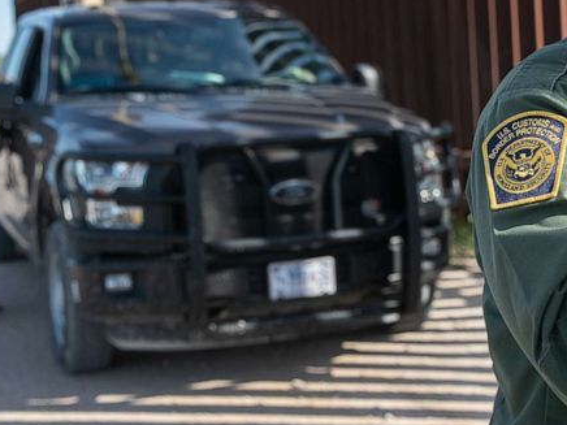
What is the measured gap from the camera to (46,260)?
609cm

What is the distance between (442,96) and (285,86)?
275 cm

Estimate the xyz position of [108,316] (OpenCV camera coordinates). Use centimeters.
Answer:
(-81, 48, 518)

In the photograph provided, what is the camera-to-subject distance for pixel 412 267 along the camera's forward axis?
5418 mm

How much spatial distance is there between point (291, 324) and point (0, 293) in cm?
332

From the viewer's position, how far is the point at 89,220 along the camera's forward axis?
5227mm

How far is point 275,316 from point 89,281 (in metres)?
0.88

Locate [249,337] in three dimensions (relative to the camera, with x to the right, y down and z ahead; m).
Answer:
(-0.16, 0.58, 5.26)

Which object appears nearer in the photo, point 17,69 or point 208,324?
point 208,324

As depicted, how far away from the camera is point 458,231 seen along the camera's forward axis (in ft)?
28.3

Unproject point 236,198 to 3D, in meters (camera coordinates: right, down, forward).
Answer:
(-0.22, -0.07, 5.24)

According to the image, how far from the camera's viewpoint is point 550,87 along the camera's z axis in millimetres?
1449

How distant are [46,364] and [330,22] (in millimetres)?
5814

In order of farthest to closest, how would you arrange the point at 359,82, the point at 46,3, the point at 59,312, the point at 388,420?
1. the point at 46,3
2. the point at 359,82
3. the point at 59,312
4. the point at 388,420

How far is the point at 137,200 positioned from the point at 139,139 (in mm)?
309

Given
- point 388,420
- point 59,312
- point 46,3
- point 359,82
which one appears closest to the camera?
point 388,420

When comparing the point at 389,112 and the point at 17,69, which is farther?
the point at 17,69

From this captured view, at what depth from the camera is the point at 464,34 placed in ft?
27.7

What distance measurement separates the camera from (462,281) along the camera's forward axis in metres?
7.35

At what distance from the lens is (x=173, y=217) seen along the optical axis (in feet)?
17.0

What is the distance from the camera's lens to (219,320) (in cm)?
519

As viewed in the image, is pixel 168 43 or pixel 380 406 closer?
pixel 380 406

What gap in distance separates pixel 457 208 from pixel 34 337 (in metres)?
3.67
